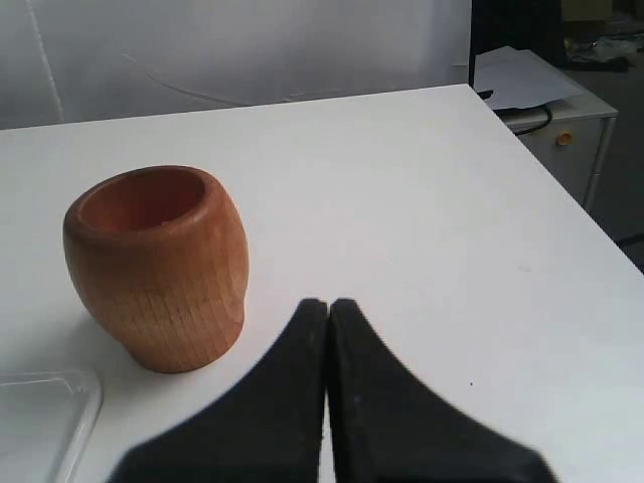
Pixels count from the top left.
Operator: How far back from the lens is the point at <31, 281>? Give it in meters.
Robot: 0.410 m
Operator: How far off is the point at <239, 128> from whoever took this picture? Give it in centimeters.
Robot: 62.7 cm
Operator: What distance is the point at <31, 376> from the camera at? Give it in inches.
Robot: 13.0 in
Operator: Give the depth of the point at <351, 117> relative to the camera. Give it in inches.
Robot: 24.9 in
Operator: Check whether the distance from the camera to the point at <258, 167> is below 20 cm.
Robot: No
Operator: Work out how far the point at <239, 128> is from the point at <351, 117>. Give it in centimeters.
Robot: 14.2 cm
